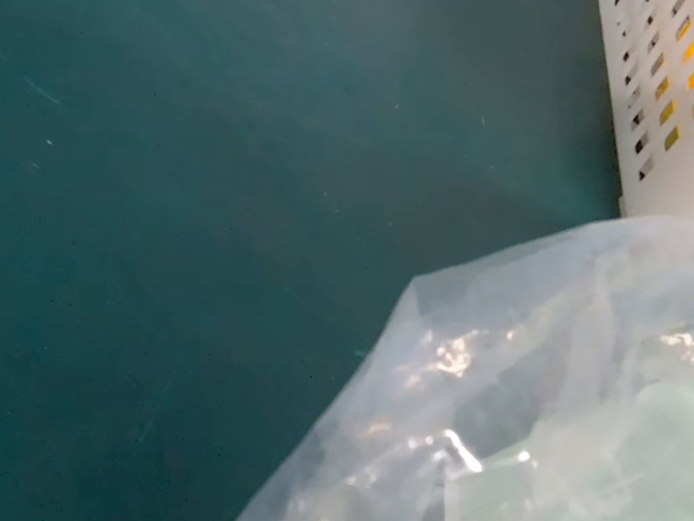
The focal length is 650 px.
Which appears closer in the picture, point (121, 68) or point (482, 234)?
point (121, 68)

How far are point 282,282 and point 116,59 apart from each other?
0.213 ft

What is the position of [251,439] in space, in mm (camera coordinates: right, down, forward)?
(-20, 35, 135)

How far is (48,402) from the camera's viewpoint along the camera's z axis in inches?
4.79

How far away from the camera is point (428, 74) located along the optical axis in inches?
8.01

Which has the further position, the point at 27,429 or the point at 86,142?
the point at 86,142

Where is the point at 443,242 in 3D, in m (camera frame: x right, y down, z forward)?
(0.026, -0.004, 0.179)

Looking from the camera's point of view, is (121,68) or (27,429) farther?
(121,68)

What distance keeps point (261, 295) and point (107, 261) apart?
0.034m

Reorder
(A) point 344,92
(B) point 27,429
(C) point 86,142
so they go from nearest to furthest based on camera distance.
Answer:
1. (B) point 27,429
2. (C) point 86,142
3. (A) point 344,92

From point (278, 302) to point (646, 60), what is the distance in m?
0.155

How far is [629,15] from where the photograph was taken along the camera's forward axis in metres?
0.236

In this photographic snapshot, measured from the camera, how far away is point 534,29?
0.237 m

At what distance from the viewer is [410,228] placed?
6.91 inches

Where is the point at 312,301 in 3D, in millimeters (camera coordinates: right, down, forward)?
(-8, 9, 154)

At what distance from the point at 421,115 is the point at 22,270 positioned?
0.117 metres

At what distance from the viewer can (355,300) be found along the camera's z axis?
0.159m

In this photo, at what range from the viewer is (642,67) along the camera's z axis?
0.729 ft

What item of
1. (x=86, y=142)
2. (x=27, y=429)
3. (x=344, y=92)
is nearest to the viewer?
(x=27, y=429)

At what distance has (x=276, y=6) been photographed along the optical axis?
187 millimetres

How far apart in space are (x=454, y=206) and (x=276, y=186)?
0.054 m

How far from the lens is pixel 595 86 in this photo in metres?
0.239

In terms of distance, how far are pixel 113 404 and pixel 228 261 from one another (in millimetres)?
39
